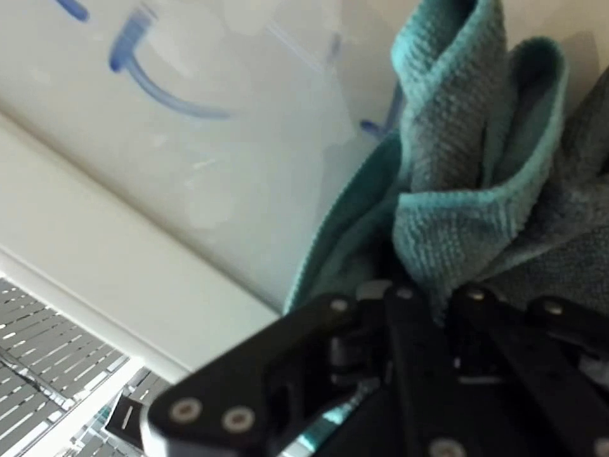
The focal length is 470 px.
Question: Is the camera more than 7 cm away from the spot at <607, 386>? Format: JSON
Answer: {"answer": true}

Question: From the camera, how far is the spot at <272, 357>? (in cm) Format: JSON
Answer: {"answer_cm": 9.8}

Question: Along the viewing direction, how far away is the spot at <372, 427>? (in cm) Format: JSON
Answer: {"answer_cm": 8.2}

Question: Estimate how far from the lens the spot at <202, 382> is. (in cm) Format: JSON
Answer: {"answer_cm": 9.1}

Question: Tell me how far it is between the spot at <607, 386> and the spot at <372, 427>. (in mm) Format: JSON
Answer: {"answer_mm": 62}

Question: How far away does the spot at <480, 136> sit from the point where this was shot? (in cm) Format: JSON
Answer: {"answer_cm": 12.3}

